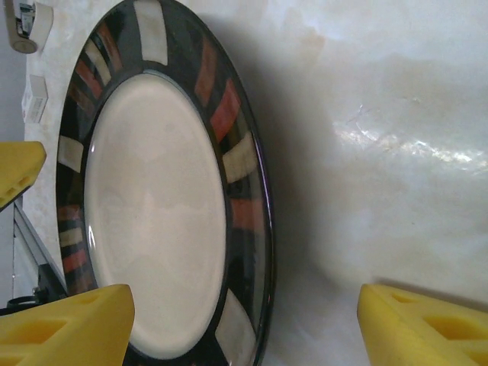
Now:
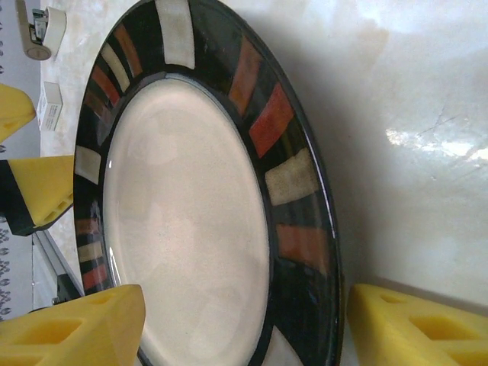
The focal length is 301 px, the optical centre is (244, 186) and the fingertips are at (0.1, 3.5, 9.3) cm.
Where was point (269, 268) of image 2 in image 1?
[225, 240]
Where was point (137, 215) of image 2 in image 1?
[116, 201]
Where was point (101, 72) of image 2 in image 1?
[85, 67]
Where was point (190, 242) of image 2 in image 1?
[162, 223]
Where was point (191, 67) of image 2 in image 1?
[165, 64]
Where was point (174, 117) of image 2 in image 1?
[150, 109]
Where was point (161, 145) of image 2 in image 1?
[138, 134]
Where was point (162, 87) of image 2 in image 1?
[140, 81]
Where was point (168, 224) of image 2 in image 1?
[143, 208]
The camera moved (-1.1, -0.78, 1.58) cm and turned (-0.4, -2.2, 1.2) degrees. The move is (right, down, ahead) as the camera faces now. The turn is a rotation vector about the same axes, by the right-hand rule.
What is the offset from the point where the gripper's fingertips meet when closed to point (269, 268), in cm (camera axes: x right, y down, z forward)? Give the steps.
In image 1: (225, 240)
Lens distortion: small
Without the rotation = (225, 240) rotated by (0.4, 2.2, -1.2) degrees = (238, 238)
Parallax in x = 238 - 269 = -31 px
Pixels from centre = 238 - 244 = -6 px
Depth = (focal length * move right - pixels from centre * move ahead) / parallax = (301 * (-1.1) - (-6) * 1.58) / (-31) = (-331.1 - (-9.48)) / (-31) = -321.62 / (-31) = 10.4 cm
Right of the camera = (x - centre x) * depth / focal length = (269 - 244) * 10.4 / 301 = 0.9 cm
Down from the camera = (y - centre y) * depth / focal length = (268 - 186) * 10.4 / 301 = 2.8 cm
From the fingertips = (right, down, depth) - fingertips = (0.9, 2.8, 10.4) - (0.1, 3.5, 9.3) = (0.8, -0.7, 1.1) cm
Between the fingers? maybe
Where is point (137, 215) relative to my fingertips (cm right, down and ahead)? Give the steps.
In image 1: (116, 201)
Lens distortion: small
Without the rotation = (116, 201) rotated by (0.4, 2.2, -1.2) degrees = (130, 201)
Parallax in y = 201 - 215 = -14 px
Pixels from centre = 201 - 186 = 15 px
Depth = (focal length * move down - pixels from centre * move ahead) / parallax = (301 * (-0.78) - 15 * 1.58) / (-14) = (-234.78 - 23.7) / (-14) = -258.48 / (-14) = 18.5 cm
Right of the camera = (x - centre x) * depth / focal length = (137 - 244) * 18.5 / 301 = -6.6 cm
Down from the camera = (y - centre y) * depth / focal length = (215 - 186) * 18.5 / 301 = 1.8 cm
From the fingertips = (right, down, depth) - fingertips = (-6.6, 1.8, 18.5) - (0.1, 3.5, 9.3) = (-6.7, -1.7, 9.2) cm
Between the fingers? no
